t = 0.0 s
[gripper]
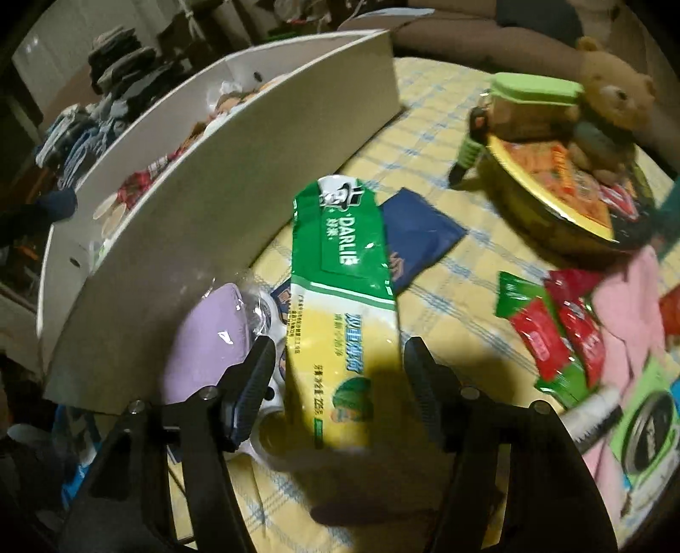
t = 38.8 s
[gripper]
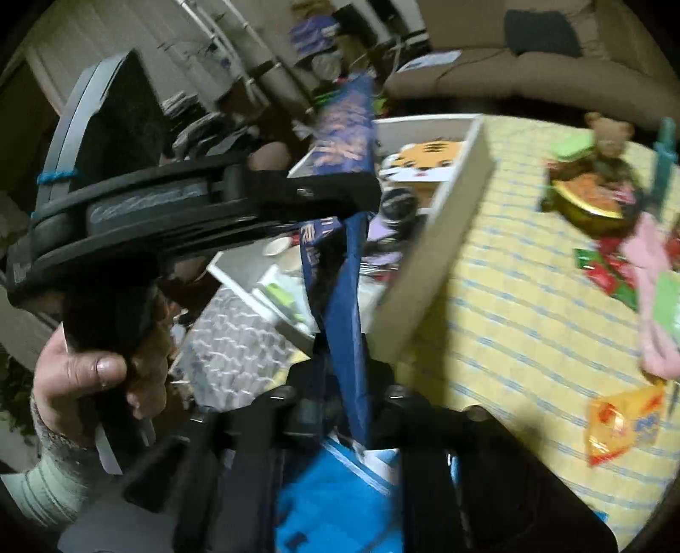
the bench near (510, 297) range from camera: 245 mm
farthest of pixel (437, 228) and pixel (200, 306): pixel (200, 306)
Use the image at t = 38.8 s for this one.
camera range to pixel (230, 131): 1013 mm
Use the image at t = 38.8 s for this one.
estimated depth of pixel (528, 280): 241 mm
